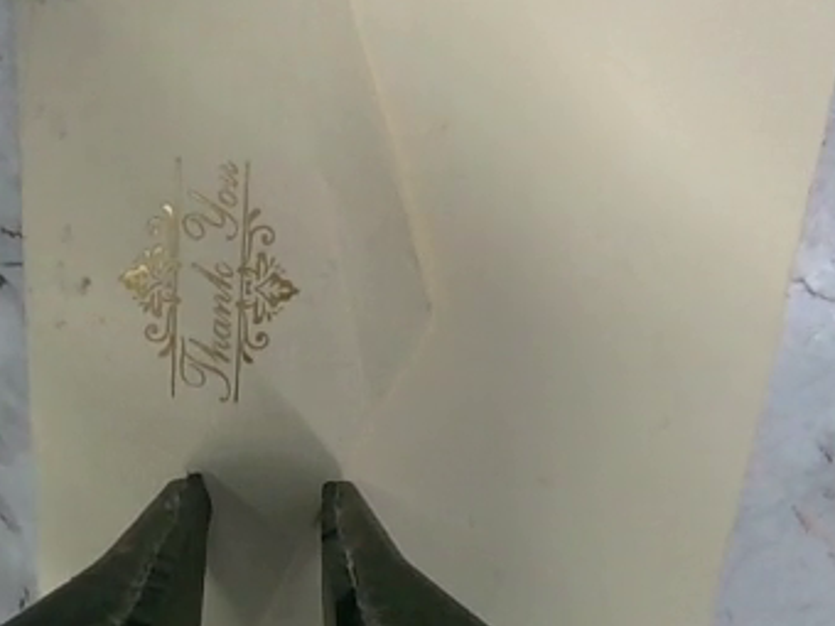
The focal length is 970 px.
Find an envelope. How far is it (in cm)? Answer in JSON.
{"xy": [426, 87], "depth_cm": 13.0}
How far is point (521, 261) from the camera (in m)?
0.14
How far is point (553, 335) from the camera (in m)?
0.14
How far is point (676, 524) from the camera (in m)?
0.15
